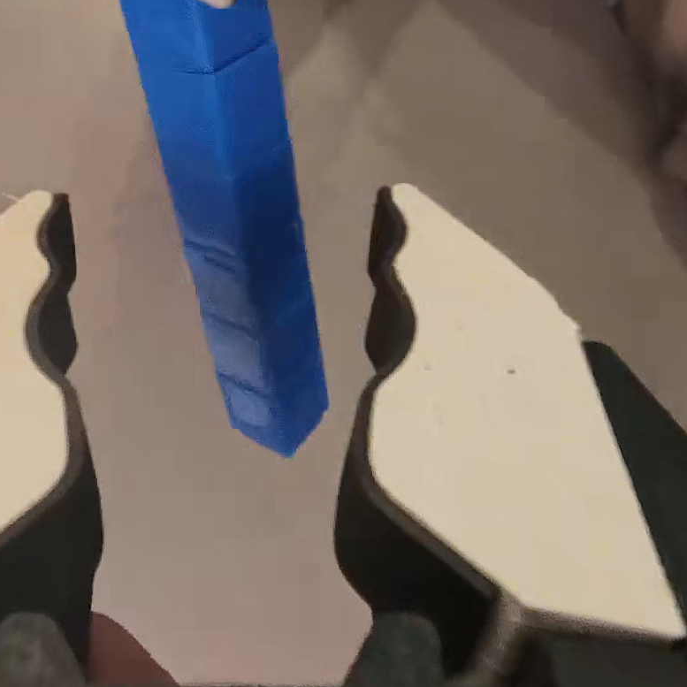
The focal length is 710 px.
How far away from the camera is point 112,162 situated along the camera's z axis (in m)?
0.353

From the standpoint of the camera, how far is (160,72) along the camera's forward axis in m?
0.123

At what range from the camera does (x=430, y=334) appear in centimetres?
9.4

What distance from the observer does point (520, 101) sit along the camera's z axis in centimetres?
38.7

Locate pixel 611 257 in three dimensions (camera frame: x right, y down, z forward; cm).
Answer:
(13.1, -5.0, 39.1)

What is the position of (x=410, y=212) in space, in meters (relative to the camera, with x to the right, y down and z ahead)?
(0.010, -0.023, 0.117)

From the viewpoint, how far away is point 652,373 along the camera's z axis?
0.391 m

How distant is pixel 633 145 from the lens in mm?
395

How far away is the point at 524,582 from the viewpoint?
70 mm

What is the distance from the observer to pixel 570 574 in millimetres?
72

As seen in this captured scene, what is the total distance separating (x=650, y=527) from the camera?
0.253ft
